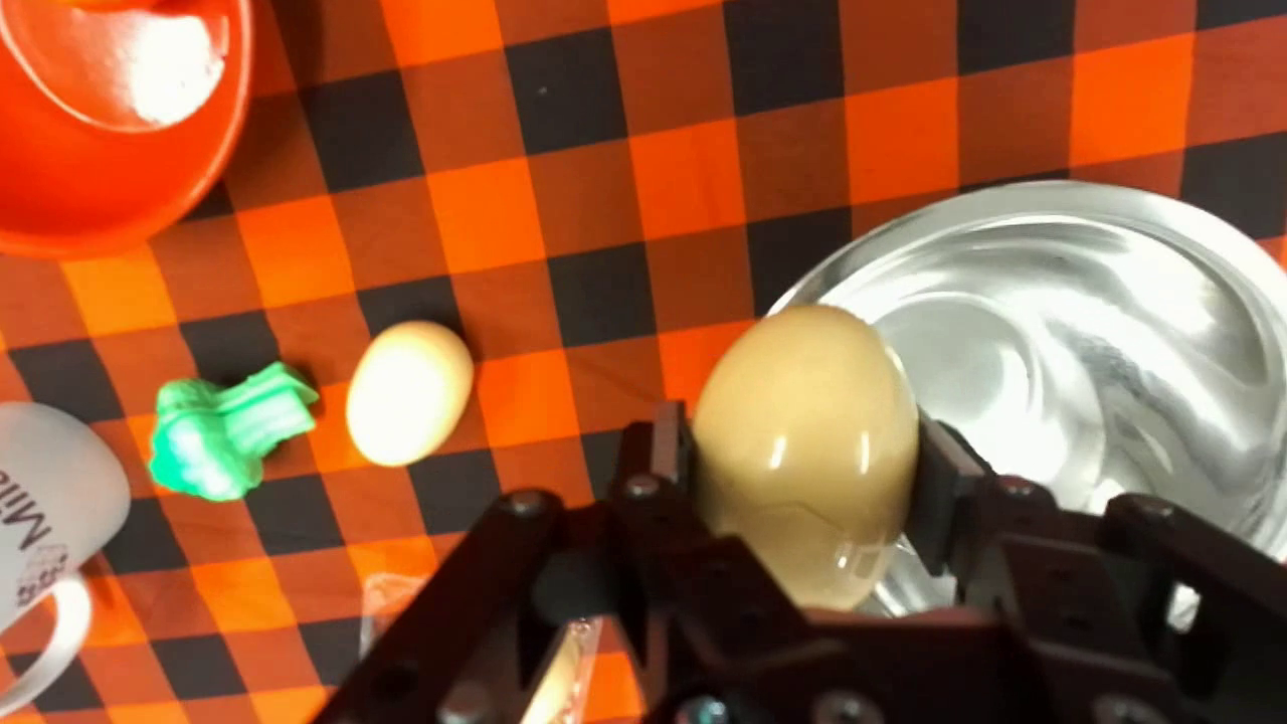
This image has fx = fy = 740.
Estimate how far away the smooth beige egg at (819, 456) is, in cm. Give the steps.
Actual span ≈ 4.2 cm
Opposite edges: (696, 443), (914, 467)
Span in pixels = √((914 - 696)² + (467 - 443)²) = 219 px
Depth = focal length × actual span / span in pixels = 740 × 4.2 / 219 = 14.2 cm
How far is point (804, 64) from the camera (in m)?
0.264
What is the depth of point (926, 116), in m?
0.269
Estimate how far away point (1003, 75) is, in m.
0.262
